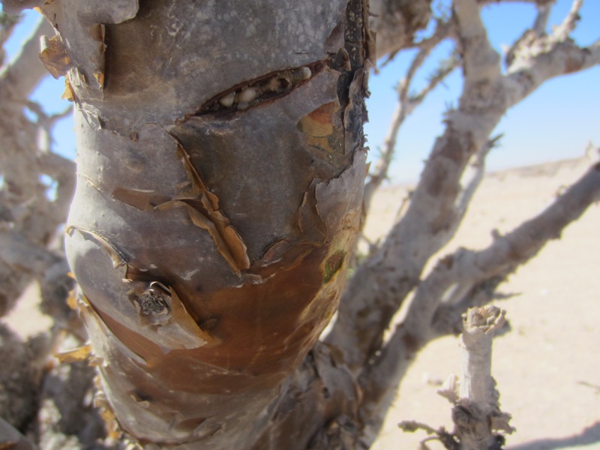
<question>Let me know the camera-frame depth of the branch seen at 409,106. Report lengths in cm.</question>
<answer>67.4 cm</answer>
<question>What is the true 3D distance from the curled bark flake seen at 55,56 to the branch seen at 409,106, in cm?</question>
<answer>45.4 cm</answer>
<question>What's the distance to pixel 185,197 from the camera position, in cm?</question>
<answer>25.7 cm</answer>
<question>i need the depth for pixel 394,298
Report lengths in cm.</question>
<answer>42.0 cm</answer>
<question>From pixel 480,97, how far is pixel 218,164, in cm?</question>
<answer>23.3 cm</answer>
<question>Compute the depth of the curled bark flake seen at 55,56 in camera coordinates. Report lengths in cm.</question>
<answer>25.7 cm</answer>
